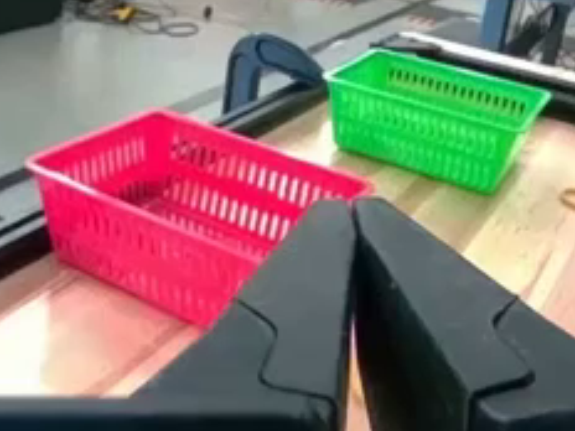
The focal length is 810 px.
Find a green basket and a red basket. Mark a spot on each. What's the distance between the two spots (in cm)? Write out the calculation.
Green basket: pixel (434, 117), depth ≈ 56.9 cm
Red basket: pixel (174, 199), depth ≈ 48.8 cm
Gap across the image ≈ 18.0 cm
Depth gap = 56.9 - 48.8 = 8.1 cm
Total distance = √(gap across the image² + depth gap²) = √(18.0² + 8.1²) = 19.7 cm
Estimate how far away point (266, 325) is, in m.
0.07
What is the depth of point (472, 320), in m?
0.07
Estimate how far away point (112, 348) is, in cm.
36.8
